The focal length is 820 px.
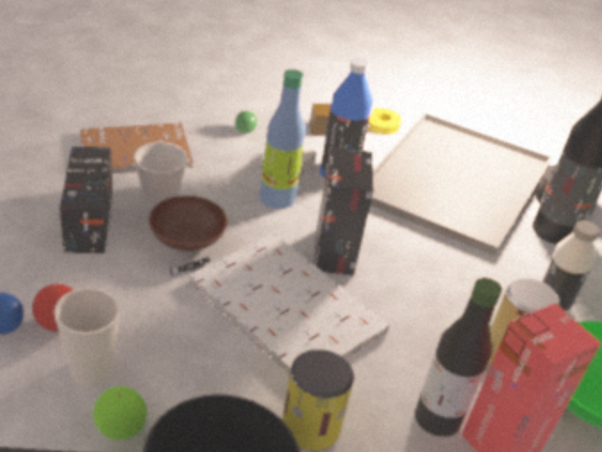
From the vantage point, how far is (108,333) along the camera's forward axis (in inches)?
37.66

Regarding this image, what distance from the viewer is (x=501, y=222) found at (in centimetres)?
138.4

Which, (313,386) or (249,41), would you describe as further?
(249,41)

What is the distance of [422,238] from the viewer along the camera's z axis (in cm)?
133.2

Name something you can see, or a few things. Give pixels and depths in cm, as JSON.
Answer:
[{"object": "bowl", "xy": [188, 222], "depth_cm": 128.7}, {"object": "bottle", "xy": [585, 159], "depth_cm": 126.2}, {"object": "box", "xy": [343, 209], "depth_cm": 116.4}]

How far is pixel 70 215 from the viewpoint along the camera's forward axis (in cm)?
115.7

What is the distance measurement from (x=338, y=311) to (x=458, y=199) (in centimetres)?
37.6

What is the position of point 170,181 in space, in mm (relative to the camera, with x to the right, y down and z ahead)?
(-206, -71, 1279)

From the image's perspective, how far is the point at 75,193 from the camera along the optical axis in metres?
1.18

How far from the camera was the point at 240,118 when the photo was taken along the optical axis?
1.48 m

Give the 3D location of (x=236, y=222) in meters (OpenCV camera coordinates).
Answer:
(-0.103, -0.006, 1.307)

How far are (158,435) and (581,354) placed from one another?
1.515 ft

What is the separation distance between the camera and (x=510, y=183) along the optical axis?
1.48 m

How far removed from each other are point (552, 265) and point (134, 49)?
3.199ft

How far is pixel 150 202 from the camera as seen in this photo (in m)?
1.31

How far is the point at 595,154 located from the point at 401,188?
314 mm
